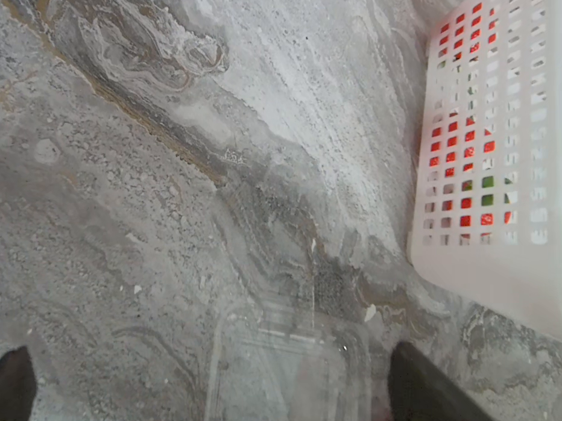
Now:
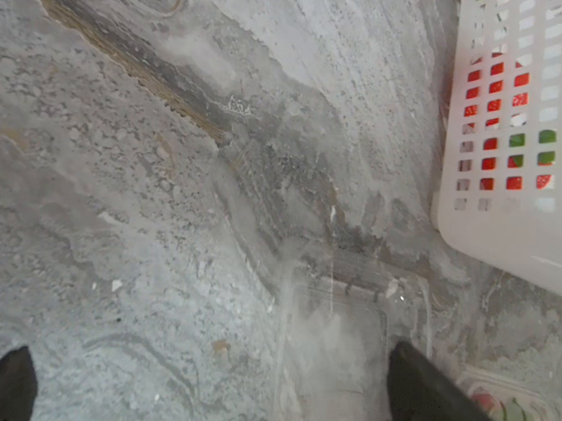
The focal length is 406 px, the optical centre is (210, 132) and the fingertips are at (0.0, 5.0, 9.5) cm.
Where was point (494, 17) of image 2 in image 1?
[452, 83]
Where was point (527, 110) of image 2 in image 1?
[476, 160]
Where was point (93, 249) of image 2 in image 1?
[121, 260]
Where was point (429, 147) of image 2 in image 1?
[402, 192]
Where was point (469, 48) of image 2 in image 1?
[434, 108]
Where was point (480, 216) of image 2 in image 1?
[443, 250]
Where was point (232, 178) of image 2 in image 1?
[227, 212]
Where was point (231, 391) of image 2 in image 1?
[226, 385]
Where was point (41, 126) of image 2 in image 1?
[88, 169]
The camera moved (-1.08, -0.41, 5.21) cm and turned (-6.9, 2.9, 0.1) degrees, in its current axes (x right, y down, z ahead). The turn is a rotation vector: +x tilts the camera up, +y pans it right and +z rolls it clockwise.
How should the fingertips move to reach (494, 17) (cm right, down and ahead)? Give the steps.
Match in image 1: (452, 83)
Lens distortion: small
Corrected for the turn = (452, 83) rotated by (6.9, -2.9, -0.1) degrees = (430, 34)
Parallax in x = 430 - 494 = -64 px
Pixels from centre = 430 - 210 = 220 px
Depth = (focal length · move right - pixels from centre · move ahead) / parallax = (406 · (-1.08) - 220 · 5.21) / (-64) = (-438.48 - 1146.2) / (-64) = -1584.68 / (-64) = 24.8 cm
Right of the camera ≈ 17.4 cm
Down from the camera ≈ -6.7 cm
From the fingertips = (right, down, depth) - fingertips = (17.4, -6.7, 24.8) - (0.0, 5.0, 9.5) = (17.4, -11.7, 15.3) cm
Between the fingers? no
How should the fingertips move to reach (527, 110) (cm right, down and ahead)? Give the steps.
Match in image 1: (476, 160)
Lens distortion: small
Corrected for the turn = (476, 160) rotated by (6.9, -2.9, -0.1) degrees = (447, 110)
Parallax in x = 447 - 527 = -80 px
Pixels from centre = 447 - 210 = 237 px
Depth = (focal length · move right - pixels from centre · move ahead) / parallax = (406 · (-1.08) - 237 · 5.21) / (-80) = (-438.48 - 1234.77) / (-80) = -1673.25 / (-80) = 20.9 cm
Right of the camera = (x - centre x) · depth / focal length = (527 - 210) · 20.9 / 406 = 16.3 cm
Down from the camera = (y - centre y) · depth / focal length = (110 - 132) · 20.9 / 406 = -1.1 cm
From the fingertips = (right, down, depth) - fingertips = (16.3, -1.1, 20.9) - (0.0, 5.0, 9.5) = (16.3, -6.1, 11.4) cm
Between the fingers? no
